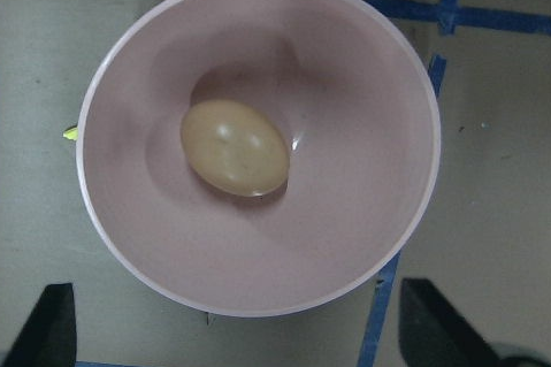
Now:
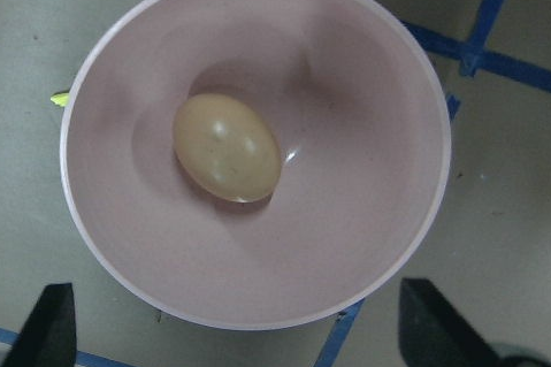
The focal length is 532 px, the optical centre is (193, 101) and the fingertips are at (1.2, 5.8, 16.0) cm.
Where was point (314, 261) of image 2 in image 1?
[337, 237]
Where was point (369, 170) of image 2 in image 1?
[371, 142]
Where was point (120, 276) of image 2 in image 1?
[158, 287]
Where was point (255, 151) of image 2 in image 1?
[261, 145]
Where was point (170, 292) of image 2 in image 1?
[208, 293]
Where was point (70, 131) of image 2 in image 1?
[85, 161]
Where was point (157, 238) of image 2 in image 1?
[186, 245]
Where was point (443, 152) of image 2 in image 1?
[431, 111]
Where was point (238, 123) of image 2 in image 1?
[240, 122]
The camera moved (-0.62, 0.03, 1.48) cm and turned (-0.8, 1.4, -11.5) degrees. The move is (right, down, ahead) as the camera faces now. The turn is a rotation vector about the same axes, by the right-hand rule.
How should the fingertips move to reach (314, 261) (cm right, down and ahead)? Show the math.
In image 1: (337, 237)
Lens distortion: small
Corrected for the turn = (337, 237) rotated by (0.8, -1.4, 11.5) degrees = (294, 253)
Shift in x = 294 - 314 = -20 px
Pixels from centre = 294 - 193 = 101 px
Depth = (focal length · move right - pixels from centre · move ahead) / shift = (532 · (-0.62) - 101 · 1.48) / (-20) = (-329.84 - 149.48) / (-20) = -479.32 / (-20) = 24.0 cm
Right of the camera = (x - centre x) · depth / focal length = (314 - 193) · 24.0 / 532 = 5.5 cm
Down from the camera = (y - centre y) · depth / focal length = (261 - 101) · 24.0 / 532 = 7.2 cm
Offset = (right, down, depth) - fingertips = (5.5, 7.2, 24.0) - (1.2, 5.8, 16.0) = (4.3, 1.4, 8.0) cm
Would the fingertips close on that exact spot? no
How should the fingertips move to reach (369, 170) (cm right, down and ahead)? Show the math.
In image 1: (371, 142)
Lens distortion: small
Corrected for the turn = (371, 142) rotated by (0.8, -1.4, 11.5) degrees = (346, 167)
Shift in x = 346 - 369 = -23 px
Pixels from centre = 346 - 193 = 153 px
Depth = (focal length · move right - pixels from centre · move ahead) / shift = (532 · (-0.62) - 153 · 1.48) / (-23) = (-329.84 - 226.44) / (-23) = -556.28 / (-23) = 24.2 cm
Right of the camera = (x - centre x) · depth / focal length = (369 - 193) · 24.2 / 532 = 8.0 cm
Down from the camera = (y - centre y) · depth / focal length = (170 - 101) · 24.2 / 532 = 3.1 cm
Offset = (right, down, depth) - fingertips = (8.0, 3.1, 24.2) - (1.2, 5.8, 16.0) = (6.8, -2.7, 8.2) cm
Would the fingertips close on that exact spot? no
